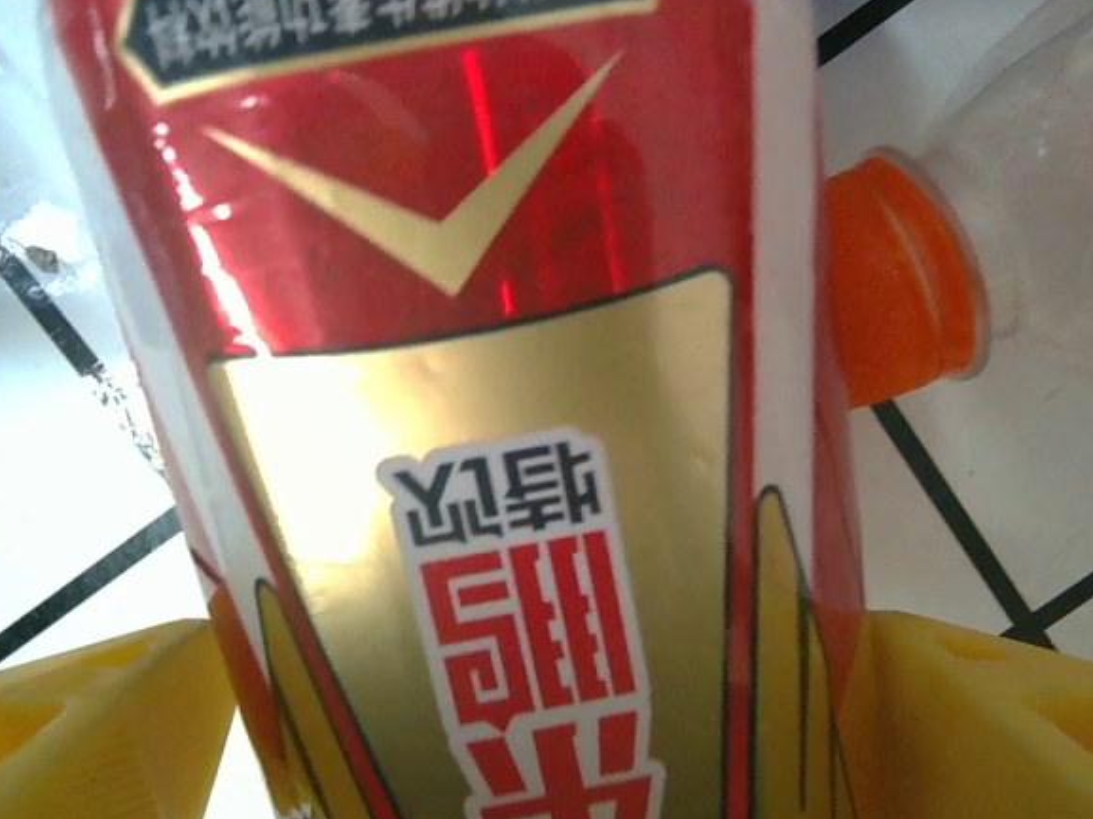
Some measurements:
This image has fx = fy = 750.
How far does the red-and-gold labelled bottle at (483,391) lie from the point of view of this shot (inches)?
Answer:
2 in
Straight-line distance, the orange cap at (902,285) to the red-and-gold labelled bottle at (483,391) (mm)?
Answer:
60 mm
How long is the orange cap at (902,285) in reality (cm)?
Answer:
3 cm
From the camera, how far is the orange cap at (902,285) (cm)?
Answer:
9 cm
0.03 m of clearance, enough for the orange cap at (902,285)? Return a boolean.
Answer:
true
